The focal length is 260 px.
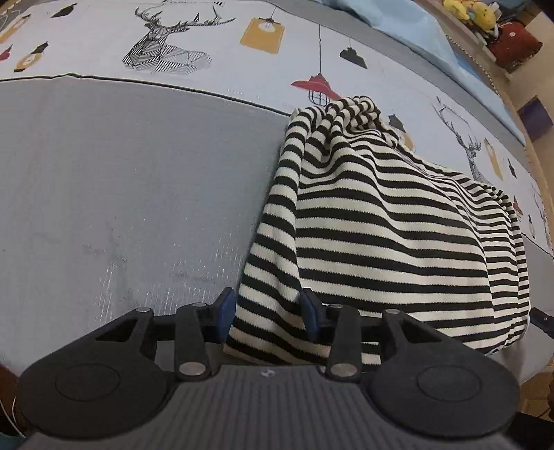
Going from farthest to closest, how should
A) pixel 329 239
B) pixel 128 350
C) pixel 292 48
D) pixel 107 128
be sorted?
pixel 292 48
pixel 107 128
pixel 329 239
pixel 128 350

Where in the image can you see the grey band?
[121,189]

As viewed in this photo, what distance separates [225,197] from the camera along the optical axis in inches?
9.02

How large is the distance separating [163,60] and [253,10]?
243 millimetres

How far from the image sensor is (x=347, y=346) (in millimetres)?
71

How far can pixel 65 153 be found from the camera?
193 mm

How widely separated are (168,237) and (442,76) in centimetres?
79.0

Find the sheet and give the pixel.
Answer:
[103, 34]

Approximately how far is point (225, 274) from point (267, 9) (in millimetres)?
501

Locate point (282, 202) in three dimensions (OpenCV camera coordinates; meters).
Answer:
(0.008, -0.020, 0.183)

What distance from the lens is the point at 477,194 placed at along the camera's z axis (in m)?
0.299

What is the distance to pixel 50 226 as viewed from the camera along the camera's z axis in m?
0.172

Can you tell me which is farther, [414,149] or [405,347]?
[414,149]

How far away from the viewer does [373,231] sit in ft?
0.570

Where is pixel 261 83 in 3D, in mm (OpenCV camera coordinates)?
(-12, -187, 289)

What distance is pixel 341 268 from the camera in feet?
0.568

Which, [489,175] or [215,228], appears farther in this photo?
[489,175]

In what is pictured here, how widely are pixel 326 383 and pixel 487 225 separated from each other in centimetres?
37.6

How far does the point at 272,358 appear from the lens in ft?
0.502

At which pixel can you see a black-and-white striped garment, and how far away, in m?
(380, 225), 0.175 m
